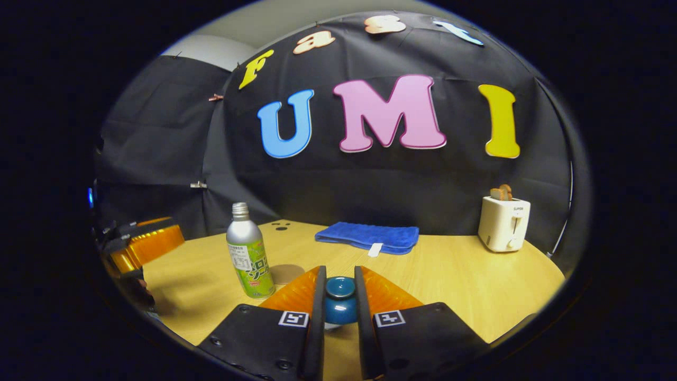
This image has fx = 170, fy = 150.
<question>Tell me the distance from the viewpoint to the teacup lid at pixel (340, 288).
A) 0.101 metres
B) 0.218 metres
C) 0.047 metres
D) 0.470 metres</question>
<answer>A)</answer>
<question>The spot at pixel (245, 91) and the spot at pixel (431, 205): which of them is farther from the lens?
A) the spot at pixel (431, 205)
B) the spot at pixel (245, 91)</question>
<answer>B)</answer>
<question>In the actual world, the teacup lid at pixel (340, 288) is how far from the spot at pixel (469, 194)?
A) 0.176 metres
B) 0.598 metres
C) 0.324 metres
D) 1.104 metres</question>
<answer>B)</answer>
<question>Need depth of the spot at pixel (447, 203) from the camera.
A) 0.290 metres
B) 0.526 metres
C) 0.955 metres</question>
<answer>B)</answer>
